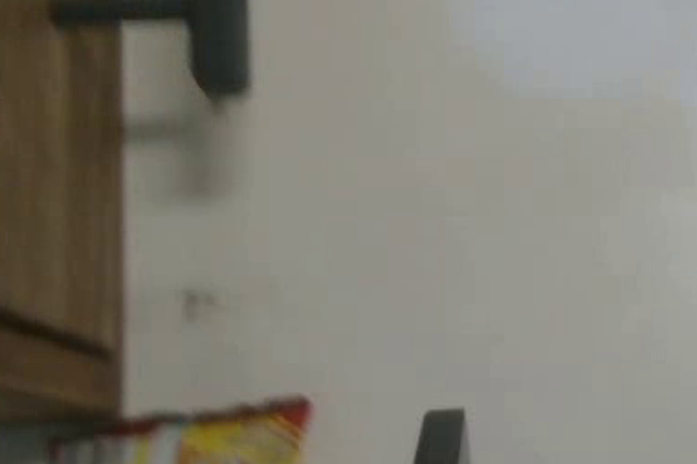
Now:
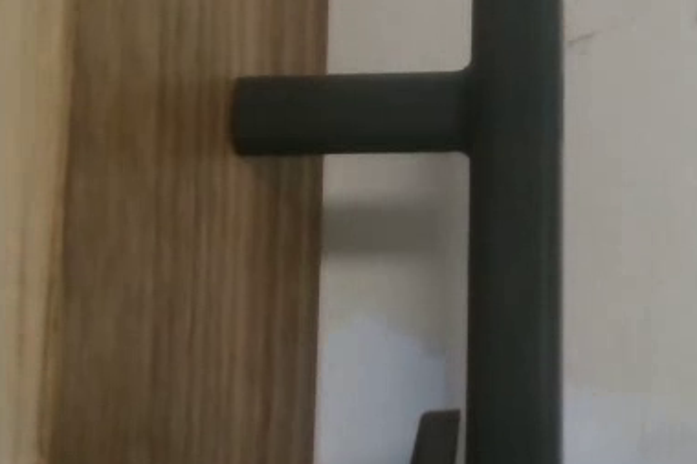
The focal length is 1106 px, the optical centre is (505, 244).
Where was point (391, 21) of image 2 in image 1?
out of view
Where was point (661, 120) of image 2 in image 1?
out of view
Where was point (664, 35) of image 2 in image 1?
out of view
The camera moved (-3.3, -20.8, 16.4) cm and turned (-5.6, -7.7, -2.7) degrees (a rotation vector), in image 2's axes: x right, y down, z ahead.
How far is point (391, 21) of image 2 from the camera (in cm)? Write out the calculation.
In image 1: out of view, so can't triangulate
Depth ≈ 25.6 cm
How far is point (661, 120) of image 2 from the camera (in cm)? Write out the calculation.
In image 1: out of view, so can't triangulate
Depth ≈ 24.4 cm
